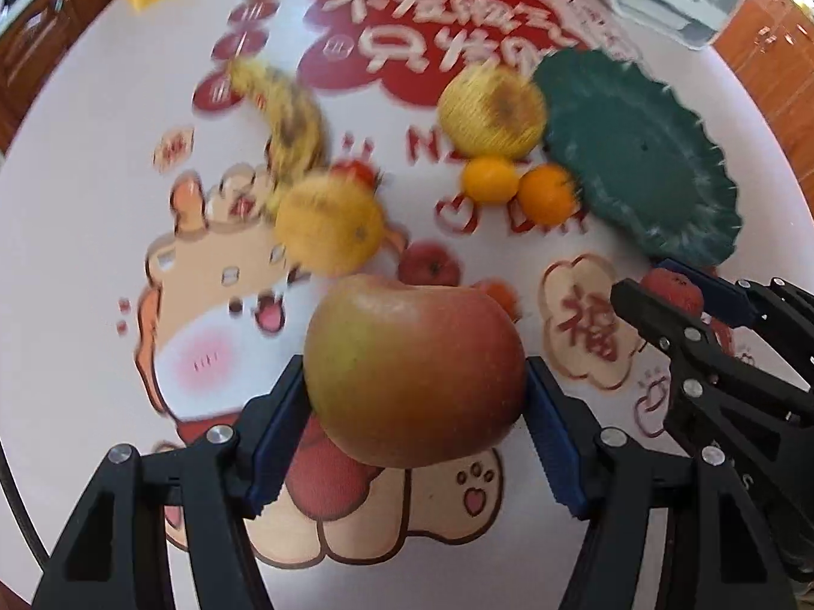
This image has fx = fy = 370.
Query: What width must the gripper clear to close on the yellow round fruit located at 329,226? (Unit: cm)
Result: The yellow round fruit located at 329,226: about 5.5 cm.
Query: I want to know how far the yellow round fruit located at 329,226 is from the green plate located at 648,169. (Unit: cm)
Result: It's about 27.2 cm.
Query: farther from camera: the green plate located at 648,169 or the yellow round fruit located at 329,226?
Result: the green plate
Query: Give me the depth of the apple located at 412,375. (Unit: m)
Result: Maybe 0.081 m.
